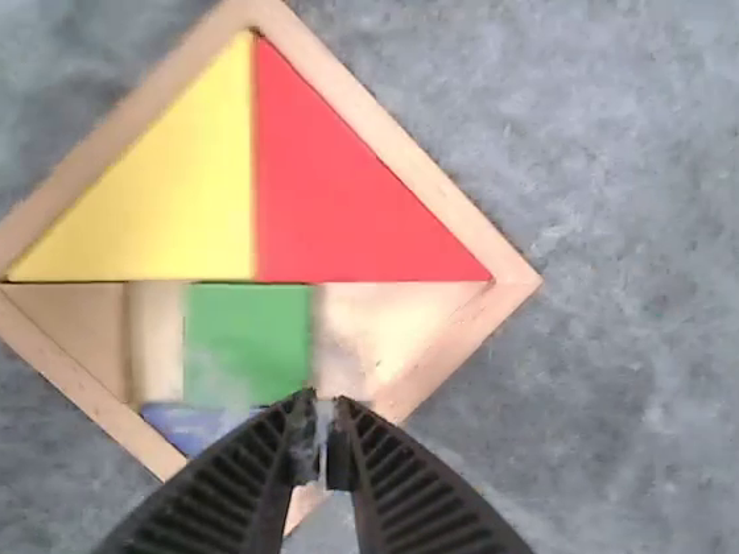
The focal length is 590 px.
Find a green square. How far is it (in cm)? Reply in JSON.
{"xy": [247, 330], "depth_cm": 17.2}
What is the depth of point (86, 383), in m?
0.170
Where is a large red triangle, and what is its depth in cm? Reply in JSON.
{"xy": [338, 218], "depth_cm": 17.3}
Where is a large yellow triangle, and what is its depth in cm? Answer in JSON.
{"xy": [168, 214], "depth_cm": 16.8}
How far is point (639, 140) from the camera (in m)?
0.184
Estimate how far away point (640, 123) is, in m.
0.184
